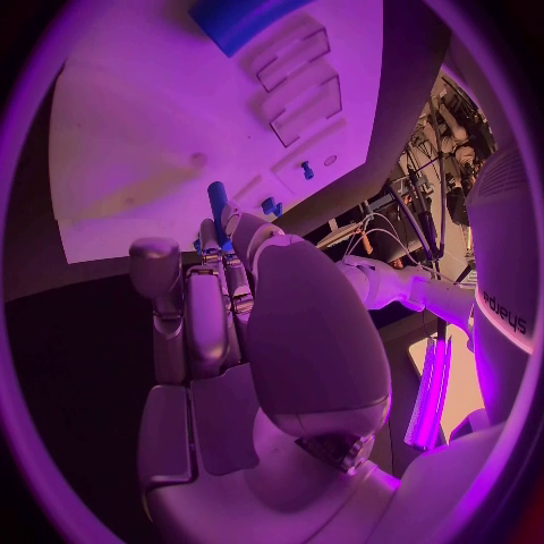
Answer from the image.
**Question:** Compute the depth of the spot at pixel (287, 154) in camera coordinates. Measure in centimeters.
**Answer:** About 17.5cm

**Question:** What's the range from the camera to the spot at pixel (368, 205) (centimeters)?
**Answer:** About 110.1cm

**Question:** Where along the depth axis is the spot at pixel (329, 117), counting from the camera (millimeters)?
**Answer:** About 113mm

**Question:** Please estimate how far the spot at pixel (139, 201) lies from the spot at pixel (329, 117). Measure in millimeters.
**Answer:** About 205mm

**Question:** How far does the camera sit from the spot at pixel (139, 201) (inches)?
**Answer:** About 4.8in

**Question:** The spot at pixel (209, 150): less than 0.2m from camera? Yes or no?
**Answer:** Yes

